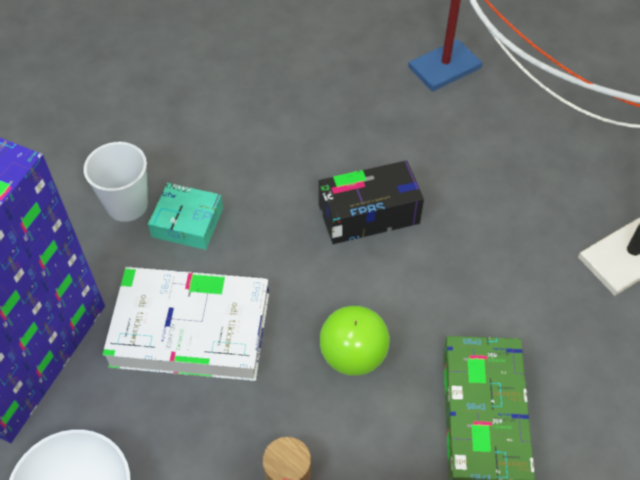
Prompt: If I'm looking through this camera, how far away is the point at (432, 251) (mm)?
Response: 1140 mm, roughly.

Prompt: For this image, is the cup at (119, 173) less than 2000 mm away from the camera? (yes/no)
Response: Yes

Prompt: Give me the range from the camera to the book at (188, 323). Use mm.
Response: I'd estimate 1043 mm.

